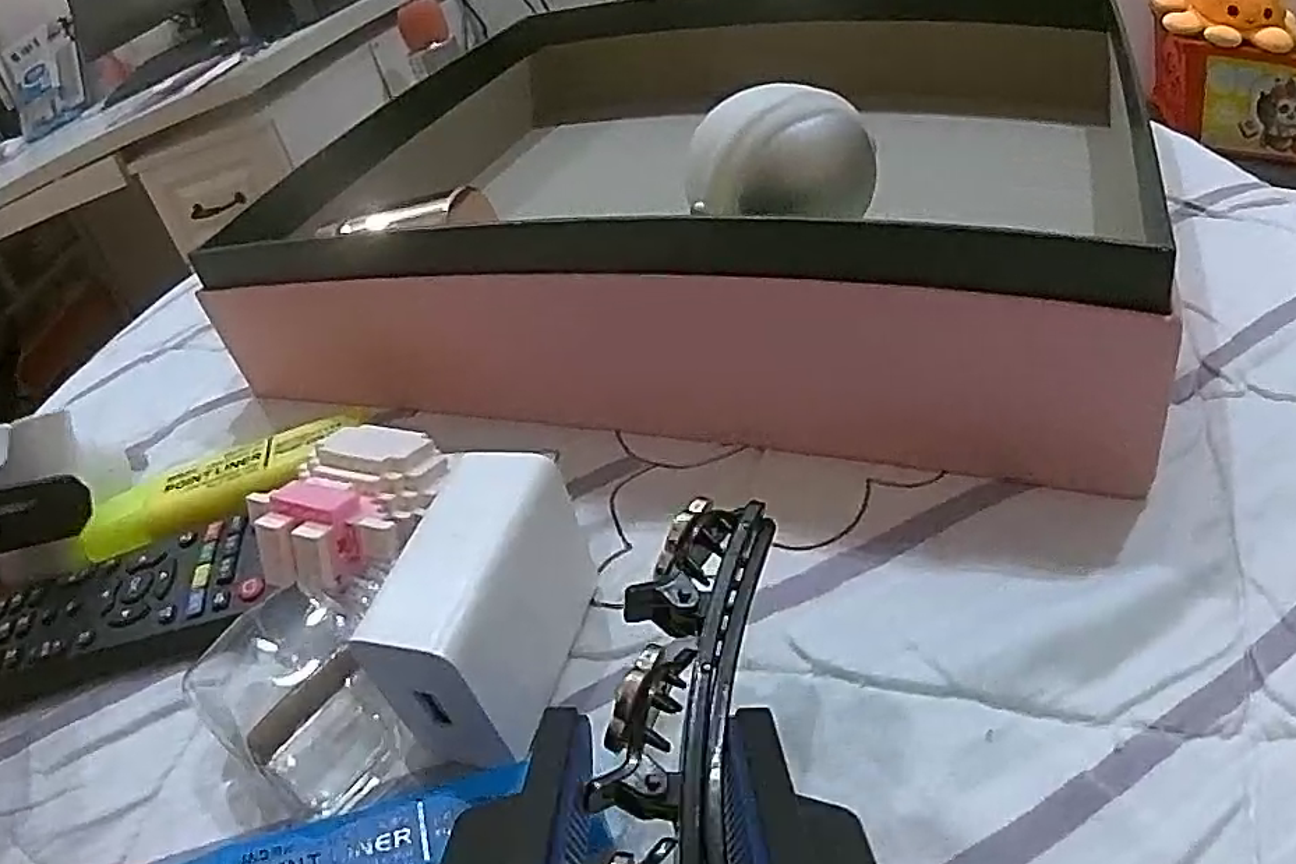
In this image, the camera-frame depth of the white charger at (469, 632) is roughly 14.0 cm.
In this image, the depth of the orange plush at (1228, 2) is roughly 72.6 cm.
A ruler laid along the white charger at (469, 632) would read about 5.9 cm.
